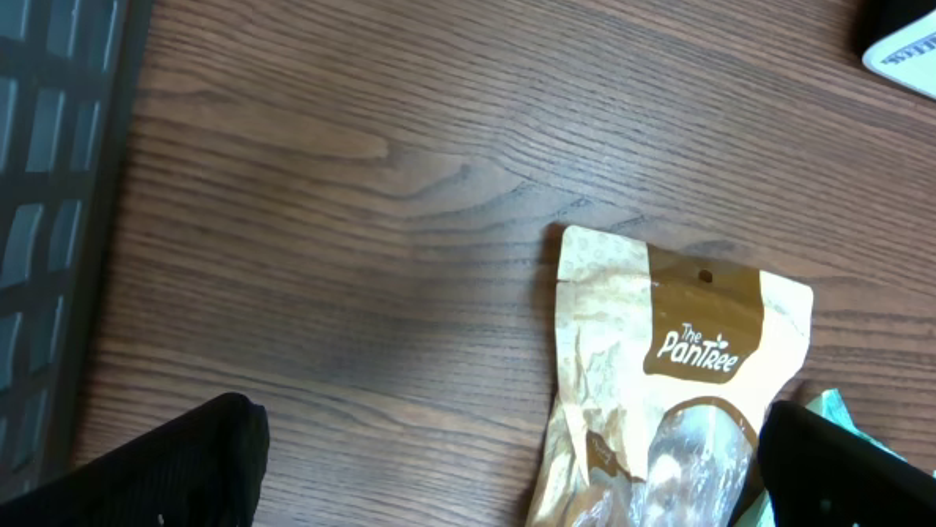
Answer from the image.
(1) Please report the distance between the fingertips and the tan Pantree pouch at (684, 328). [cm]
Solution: About 16.2 cm straight-line.
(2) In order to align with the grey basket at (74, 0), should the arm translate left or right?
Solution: Confirmed: left.
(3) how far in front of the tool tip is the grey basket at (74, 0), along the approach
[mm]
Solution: 105 mm along the approach axis.
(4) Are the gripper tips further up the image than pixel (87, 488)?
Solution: Yes.
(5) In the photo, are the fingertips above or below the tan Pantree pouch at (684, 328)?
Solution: In the photo, the fingertips are below the tan Pantree pouch at (684, 328).
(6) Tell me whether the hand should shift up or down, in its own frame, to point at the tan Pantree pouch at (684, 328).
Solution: Move the gripper down.
